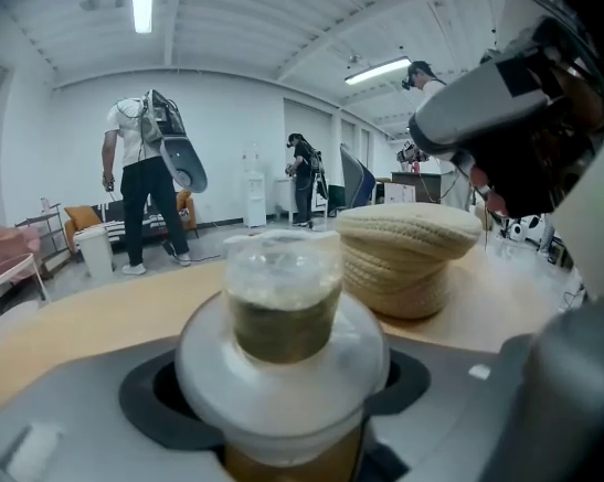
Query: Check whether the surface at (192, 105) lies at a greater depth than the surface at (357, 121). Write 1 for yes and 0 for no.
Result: 0
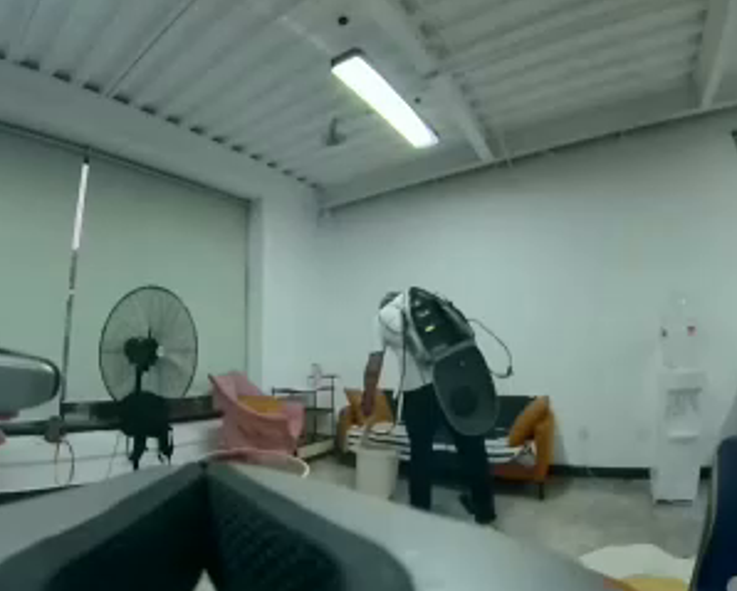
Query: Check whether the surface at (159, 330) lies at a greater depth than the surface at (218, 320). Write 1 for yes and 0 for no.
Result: 0
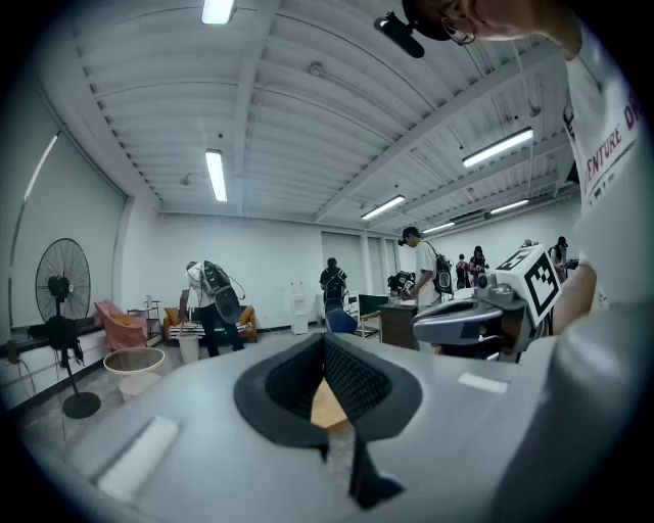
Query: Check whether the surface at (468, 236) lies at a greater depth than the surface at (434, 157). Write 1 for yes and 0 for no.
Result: 1
